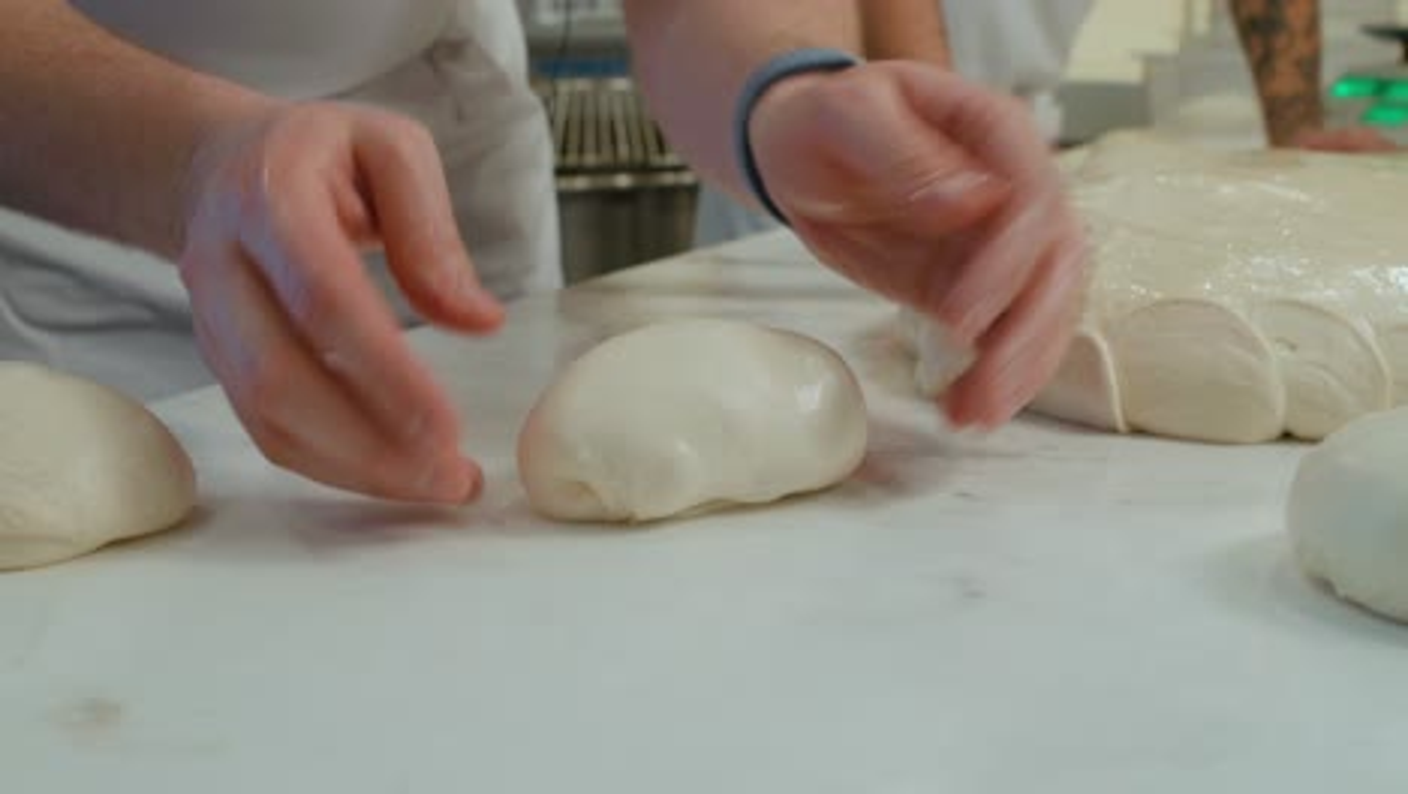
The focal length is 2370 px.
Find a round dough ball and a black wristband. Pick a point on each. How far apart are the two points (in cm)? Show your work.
Round dough ball: pixel (690, 422), depth ≈ 91.6 cm
Black wristband: pixel (759, 91), depth ≈ 104.9 cm
Gap across the image ≈ 14.8 cm
Depth gap = 104.9 - 91.6 = 13.3 cm
Total distance = √(gap across the image² + depth gap²) = √(14.8² + 13.3²) = 19.9 cm
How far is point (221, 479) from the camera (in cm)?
97.9
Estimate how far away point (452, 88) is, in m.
1.345
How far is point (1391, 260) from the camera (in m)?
1.038
